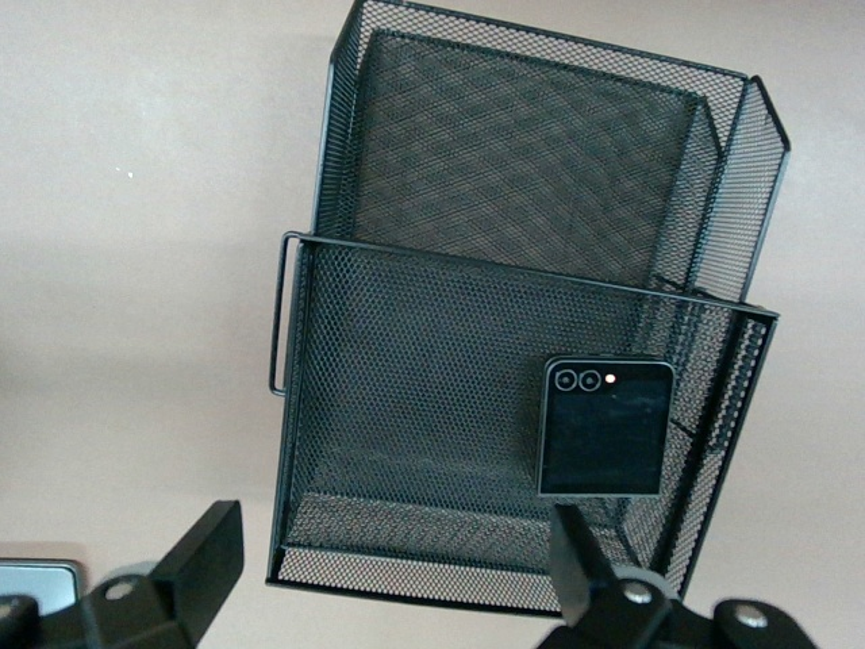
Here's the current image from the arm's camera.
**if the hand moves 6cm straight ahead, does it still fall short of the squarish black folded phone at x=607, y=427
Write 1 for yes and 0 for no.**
1

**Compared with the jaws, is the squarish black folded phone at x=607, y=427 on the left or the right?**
Relative to the gripper, the squarish black folded phone at x=607, y=427 is on the right.

